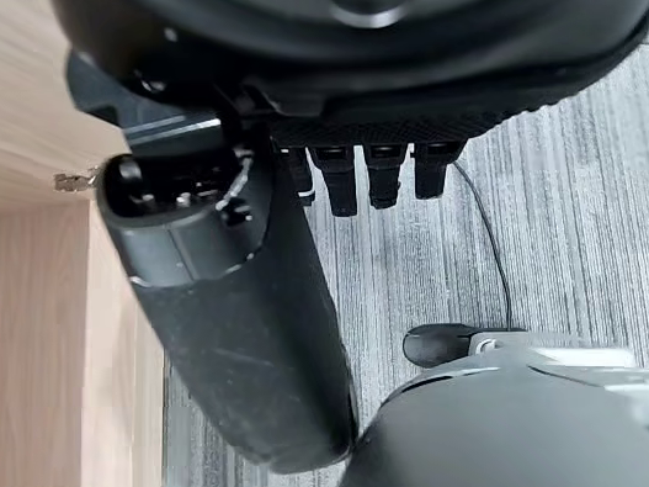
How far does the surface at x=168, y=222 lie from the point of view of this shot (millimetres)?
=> 55 mm.
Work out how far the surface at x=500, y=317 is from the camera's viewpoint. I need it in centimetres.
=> 55.1 cm.
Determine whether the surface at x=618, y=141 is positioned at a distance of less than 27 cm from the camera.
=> No.
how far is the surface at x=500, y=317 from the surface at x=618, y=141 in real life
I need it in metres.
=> 0.315 m.
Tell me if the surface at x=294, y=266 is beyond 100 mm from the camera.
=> No.
